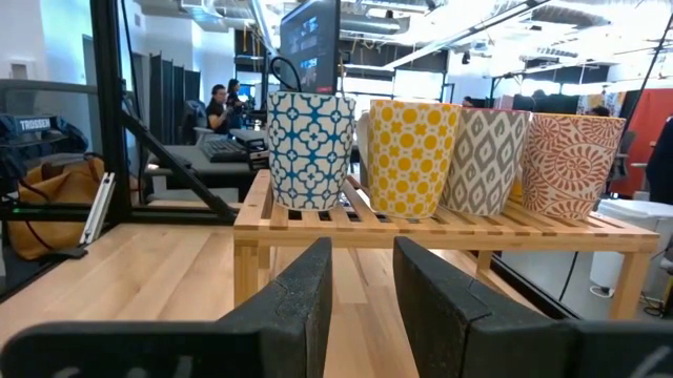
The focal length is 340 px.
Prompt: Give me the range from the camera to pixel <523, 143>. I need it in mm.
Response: 343 mm

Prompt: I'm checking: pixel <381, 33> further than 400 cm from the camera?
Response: Yes

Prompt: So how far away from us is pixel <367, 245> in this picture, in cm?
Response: 29.6 cm

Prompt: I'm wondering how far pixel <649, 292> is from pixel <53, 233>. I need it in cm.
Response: 343.5 cm

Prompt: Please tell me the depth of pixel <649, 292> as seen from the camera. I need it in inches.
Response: 95.2 in

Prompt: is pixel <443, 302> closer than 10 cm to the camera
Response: Yes

